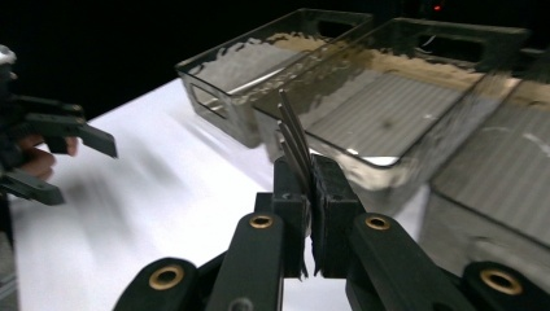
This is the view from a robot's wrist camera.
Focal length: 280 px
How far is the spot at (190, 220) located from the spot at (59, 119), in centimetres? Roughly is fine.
16
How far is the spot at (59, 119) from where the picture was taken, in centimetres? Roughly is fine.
27
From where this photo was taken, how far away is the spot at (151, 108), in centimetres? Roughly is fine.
48
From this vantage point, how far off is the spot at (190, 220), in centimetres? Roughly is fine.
28
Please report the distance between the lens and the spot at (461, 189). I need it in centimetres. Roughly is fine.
25
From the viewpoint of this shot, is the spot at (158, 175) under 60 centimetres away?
Yes.
